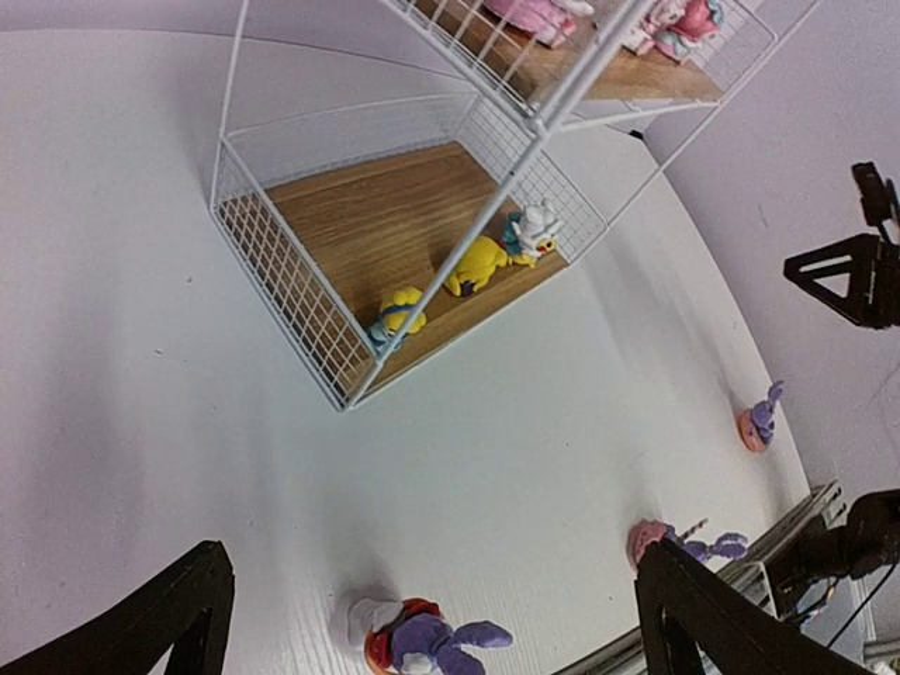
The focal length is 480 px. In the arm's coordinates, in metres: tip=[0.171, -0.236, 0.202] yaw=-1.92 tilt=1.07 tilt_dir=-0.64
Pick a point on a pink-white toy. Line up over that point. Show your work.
Pink-white toy: pixel (544, 20)
Spot straight below the gripper: (279, 580)
Gap right in the picture ≈ 0.018 m
Gap up in the picture ≈ 0.174 m
Picture right, in the arm's axes = (cos(yaw), sin(yaw)) = (cos(-1.92), sin(-1.92)) = (-0.342, -0.940)
Picture up, in the arm's axes = (-sin(yaw), cos(yaw)) = (0.940, -0.342)
Move = gap right · picture right + gap up · picture up = 0.018 · (-0.342, -0.940) + 0.174 · (0.940, -0.342) = (0.157, -0.076) m
Goal = tip + move = (0.171, -0.236) + (0.157, -0.076) = (0.328, -0.312) m
Distance to move = √(0.157² + (-0.076)²) = 0.174 m
Lined up before the move (within 0.02 m)? 0.174 ≥ 0.02, so no
